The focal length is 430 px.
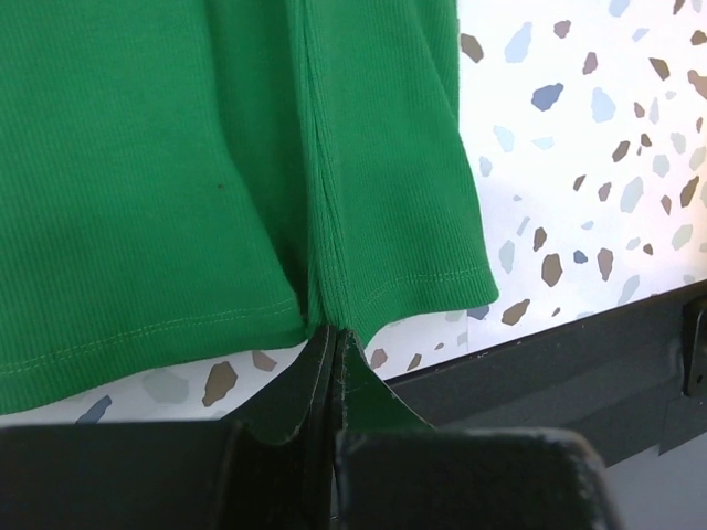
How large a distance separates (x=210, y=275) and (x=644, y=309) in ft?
0.849

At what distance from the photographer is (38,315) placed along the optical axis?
132mm

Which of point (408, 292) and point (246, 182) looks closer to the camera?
point (246, 182)

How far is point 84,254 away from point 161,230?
2.4 cm

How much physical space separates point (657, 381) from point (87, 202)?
0.337 metres

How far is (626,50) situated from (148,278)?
0.247 meters

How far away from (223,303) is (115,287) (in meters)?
0.035

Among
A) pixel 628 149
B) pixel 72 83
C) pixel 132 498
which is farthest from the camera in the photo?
pixel 628 149

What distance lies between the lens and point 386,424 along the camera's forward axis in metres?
0.074

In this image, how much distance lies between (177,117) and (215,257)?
1.95 inches

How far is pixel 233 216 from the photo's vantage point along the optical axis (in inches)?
6.16

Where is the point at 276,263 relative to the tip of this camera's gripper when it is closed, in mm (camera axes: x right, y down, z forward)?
(-23, -26, 13)

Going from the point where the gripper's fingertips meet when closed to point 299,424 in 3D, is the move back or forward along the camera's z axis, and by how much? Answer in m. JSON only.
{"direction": "back", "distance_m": 0.076}

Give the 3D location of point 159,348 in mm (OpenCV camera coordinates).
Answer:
(-71, 28, 152)

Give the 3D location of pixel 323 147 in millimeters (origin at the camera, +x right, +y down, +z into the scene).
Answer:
(-13, -42, 150)

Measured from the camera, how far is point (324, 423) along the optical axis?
7.6 centimetres

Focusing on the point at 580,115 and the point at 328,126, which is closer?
the point at 328,126

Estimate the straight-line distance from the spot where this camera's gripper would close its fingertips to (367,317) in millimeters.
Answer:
31

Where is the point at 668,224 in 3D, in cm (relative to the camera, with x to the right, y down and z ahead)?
(18.8, -2.7, 26.0)

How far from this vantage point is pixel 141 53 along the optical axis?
0.138 metres

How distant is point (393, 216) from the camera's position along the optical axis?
0.173 m

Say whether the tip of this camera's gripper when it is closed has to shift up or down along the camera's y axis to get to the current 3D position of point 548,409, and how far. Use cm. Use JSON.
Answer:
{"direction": "down", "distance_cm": 5.8}

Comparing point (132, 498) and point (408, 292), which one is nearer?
point (132, 498)

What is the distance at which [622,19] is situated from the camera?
0.690ft

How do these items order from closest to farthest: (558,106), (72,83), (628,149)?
(72,83) < (558,106) < (628,149)

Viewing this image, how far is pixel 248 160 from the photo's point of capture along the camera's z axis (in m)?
0.157

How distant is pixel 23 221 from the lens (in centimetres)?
12.8
